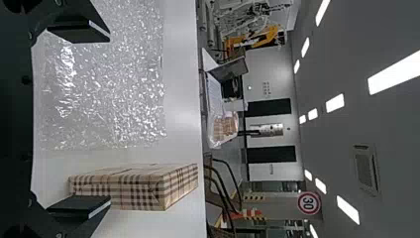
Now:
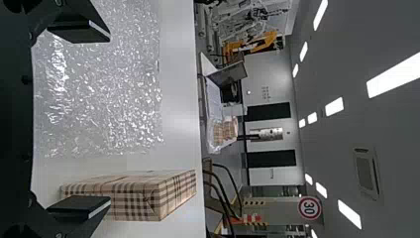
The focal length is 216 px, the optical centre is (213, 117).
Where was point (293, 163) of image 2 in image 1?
[293, 159]
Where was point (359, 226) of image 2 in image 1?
[357, 222]
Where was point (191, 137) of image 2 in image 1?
[193, 132]
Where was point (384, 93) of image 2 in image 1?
[385, 90]
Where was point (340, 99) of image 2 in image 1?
[341, 96]
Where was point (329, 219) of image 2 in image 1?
[328, 215]
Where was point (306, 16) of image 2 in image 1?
[308, 11]
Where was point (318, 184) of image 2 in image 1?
[317, 180]
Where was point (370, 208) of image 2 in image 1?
[369, 204]
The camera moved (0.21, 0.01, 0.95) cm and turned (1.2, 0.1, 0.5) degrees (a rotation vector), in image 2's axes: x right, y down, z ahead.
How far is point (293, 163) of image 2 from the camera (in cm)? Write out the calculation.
Match in image 1: (293, 159)
Lens distortion: small
Corrected for the turn = (293, 159) rotated by (-1.2, -0.1, -0.5) degrees = (293, 163)
Parallax in x = 293 - 293 = 0 px, too small to triangulate
Estimated depth ≈ 1020.1 cm
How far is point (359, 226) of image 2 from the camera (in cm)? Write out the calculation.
Match in image 1: (357, 222)
Lens distortion: small
Corrected for the turn = (357, 222) rotated by (-1.2, -0.1, -0.5) degrees = (359, 226)
Parallax in x = 359 - 359 = 0 px, too small to triangulate
Estimated depth ≈ 426.3 cm
